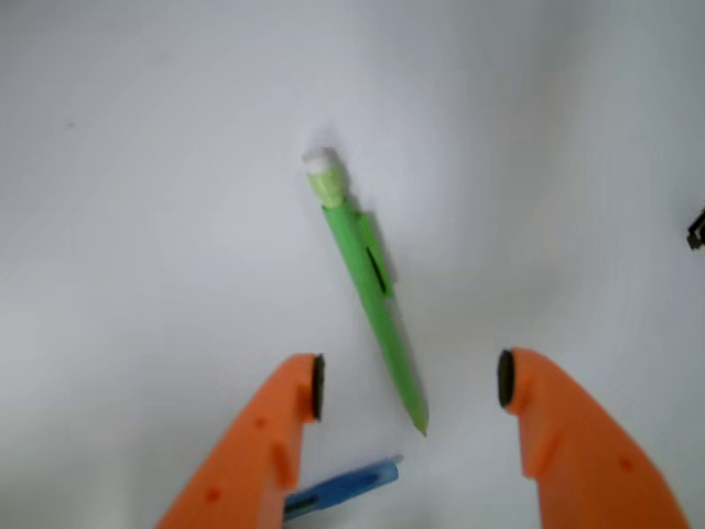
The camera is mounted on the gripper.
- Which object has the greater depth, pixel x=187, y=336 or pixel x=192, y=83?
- Pixel x=187, y=336.
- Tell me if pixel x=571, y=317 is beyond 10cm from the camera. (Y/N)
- Y.
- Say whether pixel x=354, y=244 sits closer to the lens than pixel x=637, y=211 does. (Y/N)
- Y.
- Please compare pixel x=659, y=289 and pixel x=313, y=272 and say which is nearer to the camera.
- Pixel x=313, y=272.
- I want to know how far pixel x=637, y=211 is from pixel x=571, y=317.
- 5.6cm.
